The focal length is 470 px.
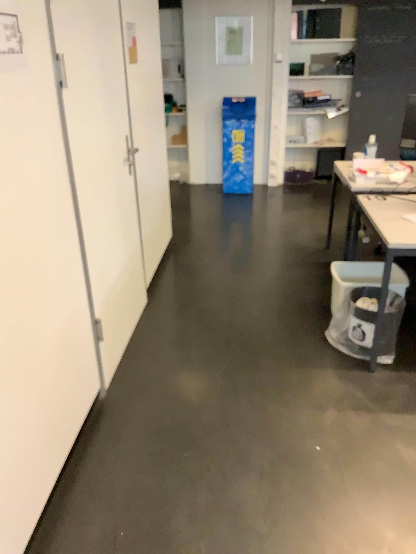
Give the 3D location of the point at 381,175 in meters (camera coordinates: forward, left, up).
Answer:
(3.25, -1.21, 0.66)

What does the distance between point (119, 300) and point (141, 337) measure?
0.34 m

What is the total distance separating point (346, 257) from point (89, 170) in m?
1.75

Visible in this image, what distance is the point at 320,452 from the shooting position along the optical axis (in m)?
1.98

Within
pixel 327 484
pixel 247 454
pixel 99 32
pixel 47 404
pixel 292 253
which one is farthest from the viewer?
pixel 292 253

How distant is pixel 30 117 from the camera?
1546 mm

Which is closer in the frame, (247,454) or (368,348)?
(247,454)

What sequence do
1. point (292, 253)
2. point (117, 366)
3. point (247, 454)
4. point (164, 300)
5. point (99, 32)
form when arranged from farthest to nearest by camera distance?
point (292, 253), point (164, 300), point (117, 366), point (99, 32), point (247, 454)

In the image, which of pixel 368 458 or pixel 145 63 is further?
pixel 145 63

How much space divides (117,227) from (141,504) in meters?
1.39

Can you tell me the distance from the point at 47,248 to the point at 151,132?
2.01m

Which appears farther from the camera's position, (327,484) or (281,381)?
(281,381)

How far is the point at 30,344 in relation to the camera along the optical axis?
1.57 m

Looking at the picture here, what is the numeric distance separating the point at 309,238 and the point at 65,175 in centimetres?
290

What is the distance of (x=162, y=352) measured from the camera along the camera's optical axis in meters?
2.69

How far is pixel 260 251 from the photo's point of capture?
4062 millimetres

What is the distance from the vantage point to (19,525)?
1557 millimetres

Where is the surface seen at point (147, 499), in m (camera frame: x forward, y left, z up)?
(1.79, 0.23, -0.88)

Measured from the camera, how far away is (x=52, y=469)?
5.71 feet

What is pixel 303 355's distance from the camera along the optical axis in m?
2.62

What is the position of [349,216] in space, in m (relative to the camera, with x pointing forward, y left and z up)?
(3.04, -0.92, 0.35)

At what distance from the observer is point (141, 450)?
2.02 m

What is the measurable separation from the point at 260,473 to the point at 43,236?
1253mm
